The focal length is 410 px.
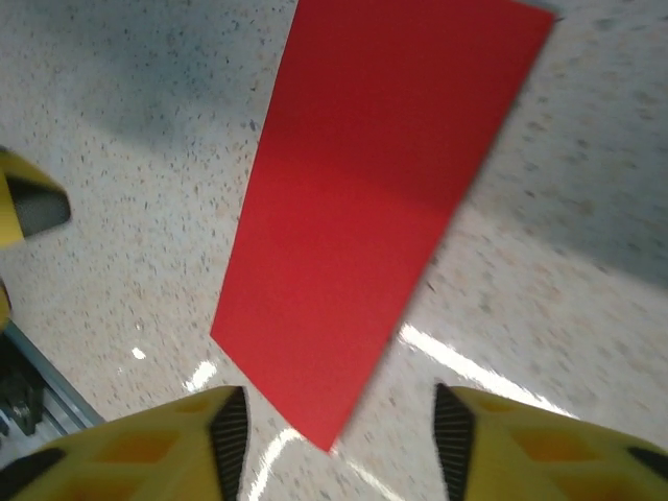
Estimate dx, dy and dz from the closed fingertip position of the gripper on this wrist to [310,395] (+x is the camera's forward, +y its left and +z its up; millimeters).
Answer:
(105, 14, -34)

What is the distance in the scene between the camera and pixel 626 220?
12.0 centimetres

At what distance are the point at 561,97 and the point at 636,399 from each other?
0.10 metres

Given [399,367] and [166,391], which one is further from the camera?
[166,391]

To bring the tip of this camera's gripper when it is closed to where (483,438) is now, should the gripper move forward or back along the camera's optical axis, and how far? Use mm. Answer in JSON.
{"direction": "back", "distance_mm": 27}

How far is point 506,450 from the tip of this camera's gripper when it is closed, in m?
0.04

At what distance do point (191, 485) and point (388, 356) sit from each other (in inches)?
4.68

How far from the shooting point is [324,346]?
18.9cm

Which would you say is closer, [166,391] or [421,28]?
[421,28]

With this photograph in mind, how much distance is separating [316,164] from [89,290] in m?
0.22

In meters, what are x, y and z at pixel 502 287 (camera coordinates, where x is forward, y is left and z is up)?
(0.142, -0.058, -0.011)

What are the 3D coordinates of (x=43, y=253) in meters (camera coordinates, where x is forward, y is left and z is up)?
(0.327, 0.237, 0.001)

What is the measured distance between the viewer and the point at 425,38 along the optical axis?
0.467 feet

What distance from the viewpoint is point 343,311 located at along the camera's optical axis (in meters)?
0.18

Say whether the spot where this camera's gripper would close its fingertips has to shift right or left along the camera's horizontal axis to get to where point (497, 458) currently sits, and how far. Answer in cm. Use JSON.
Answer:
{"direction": "right", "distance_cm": 2.3}

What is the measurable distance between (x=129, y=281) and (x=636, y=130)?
0.893 feet

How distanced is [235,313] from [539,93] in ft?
0.55

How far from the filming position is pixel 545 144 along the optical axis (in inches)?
5.05

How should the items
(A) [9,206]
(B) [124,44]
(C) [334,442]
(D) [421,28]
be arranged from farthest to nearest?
(B) [124,44] → (C) [334,442] → (A) [9,206] → (D) [421,28]

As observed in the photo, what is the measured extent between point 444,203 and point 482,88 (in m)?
0.04

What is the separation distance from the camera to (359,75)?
158 mm

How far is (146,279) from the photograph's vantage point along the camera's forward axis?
0.26 meters

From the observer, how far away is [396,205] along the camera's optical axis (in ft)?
0.52

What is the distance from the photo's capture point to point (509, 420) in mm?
72

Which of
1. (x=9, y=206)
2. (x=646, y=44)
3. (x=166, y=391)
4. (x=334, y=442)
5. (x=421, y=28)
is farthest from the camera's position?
(x=166, y=391)

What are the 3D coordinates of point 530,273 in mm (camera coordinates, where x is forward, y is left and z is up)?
(137, -66, -6)

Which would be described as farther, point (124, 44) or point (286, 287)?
point (124, 44)
